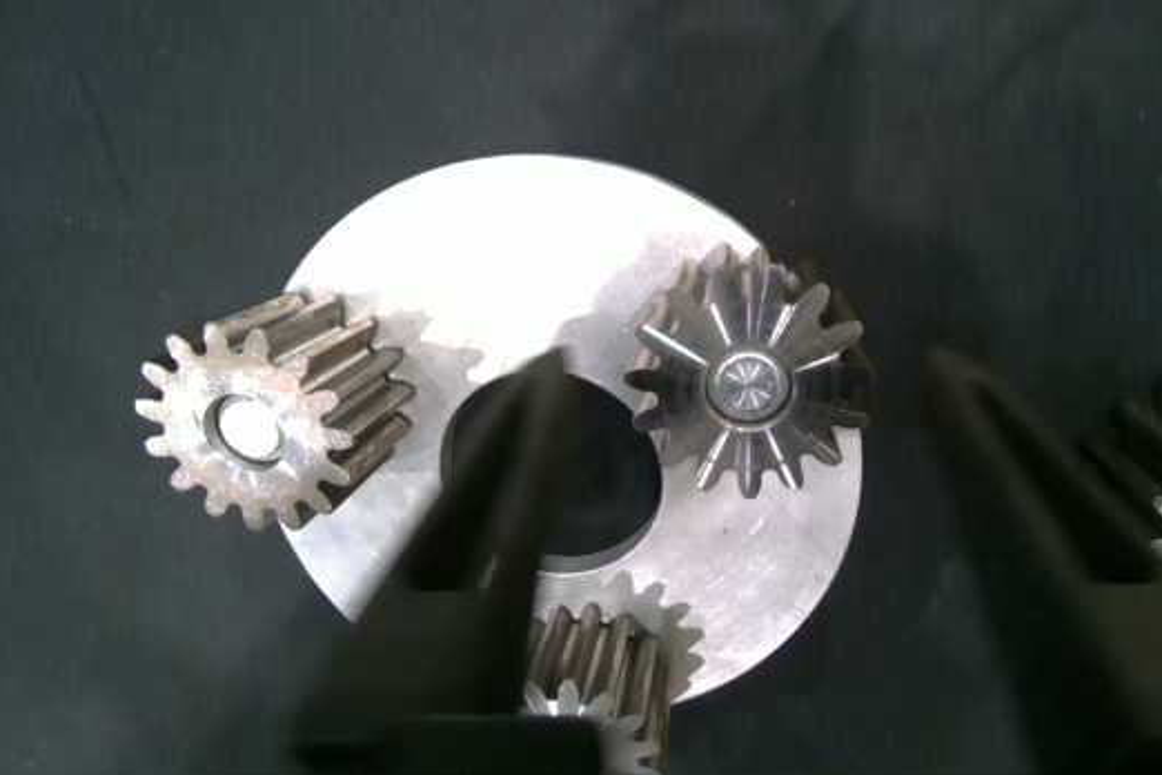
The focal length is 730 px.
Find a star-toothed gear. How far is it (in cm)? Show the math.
Position in the image: (277, 404)
Endpoints: (241, 312), (314, 513)
Apparent span = √((314 - 241)² + (513 - 312)²) = 214 px
Real span ≈ 4.0 cm
Depth = focal length · real span / apparent span = 730 · 4.0 / 214 = 13.6 cm
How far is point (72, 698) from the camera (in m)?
0.206
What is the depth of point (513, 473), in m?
0.098
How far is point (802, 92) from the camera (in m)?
0.136
